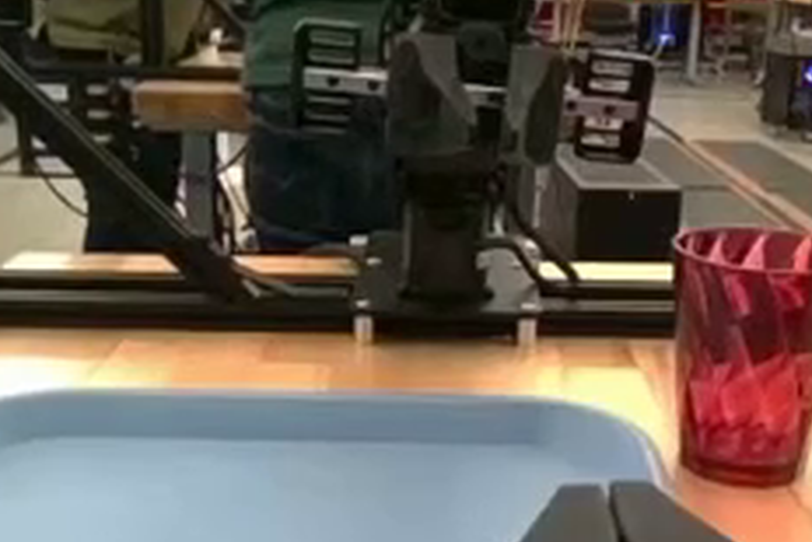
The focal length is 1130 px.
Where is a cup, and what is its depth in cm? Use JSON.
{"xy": [761, 281], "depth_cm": 52.1}
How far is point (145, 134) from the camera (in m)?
1.919
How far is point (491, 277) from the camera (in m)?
0.792
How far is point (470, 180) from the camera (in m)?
0.733
